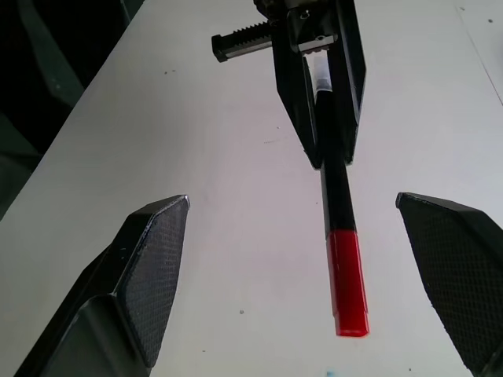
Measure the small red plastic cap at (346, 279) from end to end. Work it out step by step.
Real span ≈ 3.6 cm
Edges: (342, 230), (352, 336)
Span in the image = √((352 - 342)² + (336 - 230)²) = 106 px
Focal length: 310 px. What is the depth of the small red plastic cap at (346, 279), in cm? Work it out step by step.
Distance = focal length × real span / span in the image = 310 × 3.6 / 106 = 10.5 cm
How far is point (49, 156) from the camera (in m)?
0.209
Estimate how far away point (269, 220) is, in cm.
20.2
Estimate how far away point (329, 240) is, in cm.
11.6
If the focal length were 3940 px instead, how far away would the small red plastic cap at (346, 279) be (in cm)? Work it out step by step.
Distance = focal length × real span / span in the image = 3940 × 3.6 / 106 = 133.8 cm
